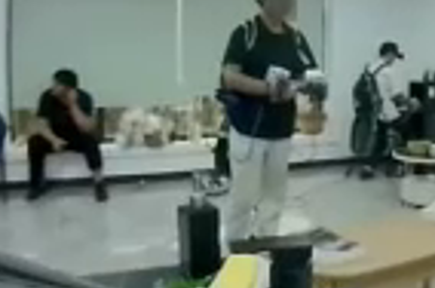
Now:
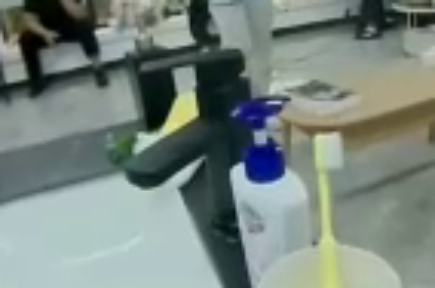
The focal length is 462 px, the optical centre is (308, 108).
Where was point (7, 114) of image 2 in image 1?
[2, 213]
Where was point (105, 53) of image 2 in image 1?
[108, 168]
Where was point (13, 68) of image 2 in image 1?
[16, 168]
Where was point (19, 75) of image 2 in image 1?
[21, 175]
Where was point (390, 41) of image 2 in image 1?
[387, 186]
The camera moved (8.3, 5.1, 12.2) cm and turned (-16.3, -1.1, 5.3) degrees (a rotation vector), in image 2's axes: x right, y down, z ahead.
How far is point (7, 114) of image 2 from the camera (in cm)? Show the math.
In image 1: (2, 213)
Lens distortion: too large to triangulate
Depth by eye ≈ 329.4 cm
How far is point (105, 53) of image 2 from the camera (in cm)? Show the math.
In image 1: (108, 168)
Lens distortion: too large to triangulate
Depth by eye ≈ 413.2 cm
